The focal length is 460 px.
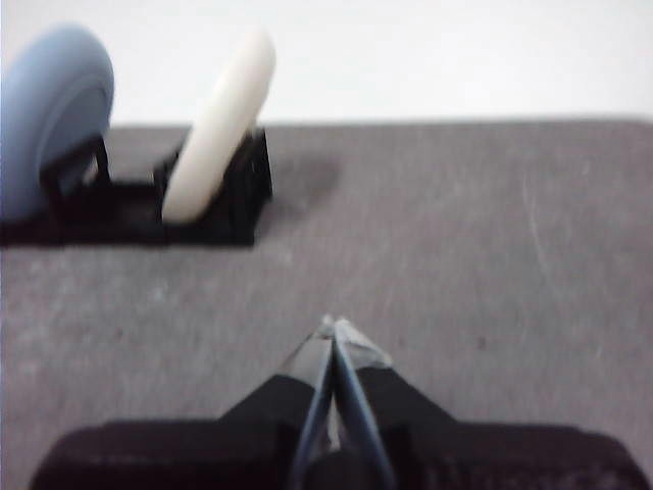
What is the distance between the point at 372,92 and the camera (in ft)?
2.389

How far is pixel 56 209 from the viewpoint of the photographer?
1.393ft

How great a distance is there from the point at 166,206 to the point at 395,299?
200mm

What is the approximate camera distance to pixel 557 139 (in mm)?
630

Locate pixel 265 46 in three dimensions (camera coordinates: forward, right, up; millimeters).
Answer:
(366, -55, 157)

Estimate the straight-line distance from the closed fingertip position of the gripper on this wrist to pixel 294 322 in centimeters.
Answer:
20.2

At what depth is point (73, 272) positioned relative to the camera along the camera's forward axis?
397 mm

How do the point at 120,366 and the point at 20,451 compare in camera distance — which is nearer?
the point at 20,451

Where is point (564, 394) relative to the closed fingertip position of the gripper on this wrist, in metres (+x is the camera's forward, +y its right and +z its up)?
(0.133, 0.133, -0.061)

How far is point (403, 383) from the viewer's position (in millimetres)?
94

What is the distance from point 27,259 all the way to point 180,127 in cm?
39.4

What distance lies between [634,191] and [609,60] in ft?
1.013

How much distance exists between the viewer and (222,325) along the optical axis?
332 mm

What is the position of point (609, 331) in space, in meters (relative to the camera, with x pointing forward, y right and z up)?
(0.309, 0.184, -0.059)

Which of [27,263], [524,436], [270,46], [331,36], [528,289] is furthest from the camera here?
[331,36]

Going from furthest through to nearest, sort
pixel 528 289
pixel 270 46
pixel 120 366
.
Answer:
pixel 270 46, pixel 528 289, pixel 120 366

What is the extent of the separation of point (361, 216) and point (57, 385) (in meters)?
0.291

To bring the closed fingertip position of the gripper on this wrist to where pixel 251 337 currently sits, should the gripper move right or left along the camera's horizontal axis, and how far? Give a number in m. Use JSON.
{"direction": "left", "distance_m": 0.058}

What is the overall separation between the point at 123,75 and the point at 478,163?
1.866ft

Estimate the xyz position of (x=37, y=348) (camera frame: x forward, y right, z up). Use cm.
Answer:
(31.8, -20.5, -7.2)

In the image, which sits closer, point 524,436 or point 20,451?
point 524,436

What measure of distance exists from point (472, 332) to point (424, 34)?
0.523 metres

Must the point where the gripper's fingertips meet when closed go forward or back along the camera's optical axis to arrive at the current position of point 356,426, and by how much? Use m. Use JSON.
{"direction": "back", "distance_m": 0.041}

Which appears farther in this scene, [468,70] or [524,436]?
[468,70]

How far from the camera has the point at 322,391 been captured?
104 mm

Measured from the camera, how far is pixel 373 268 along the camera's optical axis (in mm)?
385

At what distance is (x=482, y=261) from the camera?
0.386 m
